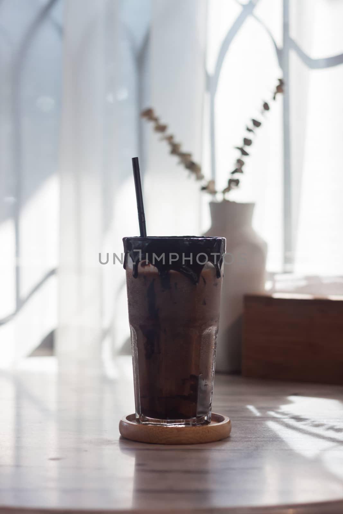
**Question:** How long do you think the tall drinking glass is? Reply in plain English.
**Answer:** I make the tall drinking glass about 15.4 cm.

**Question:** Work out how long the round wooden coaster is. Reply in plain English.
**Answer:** Best guess, 9.1 cm.

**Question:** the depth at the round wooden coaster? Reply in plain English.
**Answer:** Estimated at 75.2 cm.

